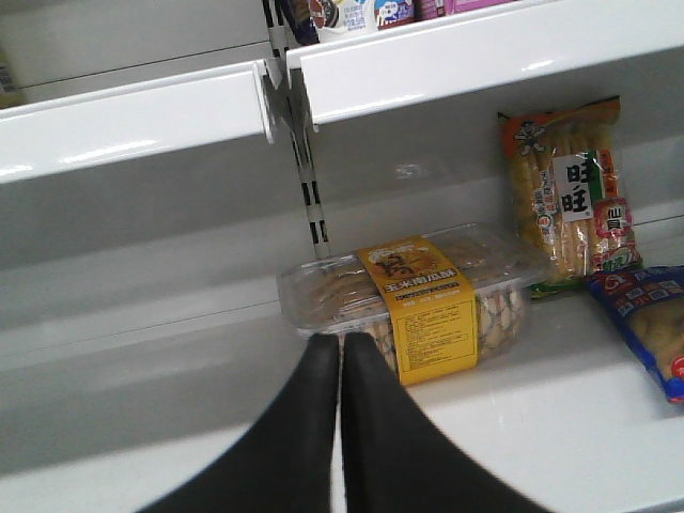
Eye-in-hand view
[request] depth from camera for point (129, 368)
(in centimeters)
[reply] 58.9 cm
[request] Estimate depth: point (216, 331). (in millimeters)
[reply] 629 mm
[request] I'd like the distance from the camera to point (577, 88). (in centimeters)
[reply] 58.8 cm
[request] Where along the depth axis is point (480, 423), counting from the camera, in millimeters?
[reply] 400 mm
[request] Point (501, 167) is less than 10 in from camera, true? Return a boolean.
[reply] false
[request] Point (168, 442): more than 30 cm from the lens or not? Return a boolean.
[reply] true
